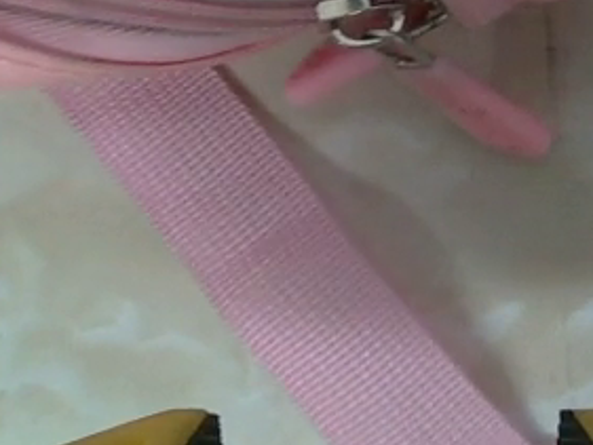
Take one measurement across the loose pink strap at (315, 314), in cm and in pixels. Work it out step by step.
True size ≈ 2.6 cm
Edges: (262, 359), (373, 268)
Size in the image = sqrt((373 - 262)^2 + (359 - 268)^2) = 144 px
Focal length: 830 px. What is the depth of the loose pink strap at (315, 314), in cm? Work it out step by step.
Distance from the camera = focal length * true size / size in the image = 830 * 2.6 / 144 = 15.0 cm
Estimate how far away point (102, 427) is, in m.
0.150
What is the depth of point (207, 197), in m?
0.146
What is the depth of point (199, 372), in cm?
14.7
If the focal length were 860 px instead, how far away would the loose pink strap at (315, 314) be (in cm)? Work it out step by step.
Distance from the camera = focal length * true size / size in the image = 860 * 2.6 / 144 = 15.5 cm
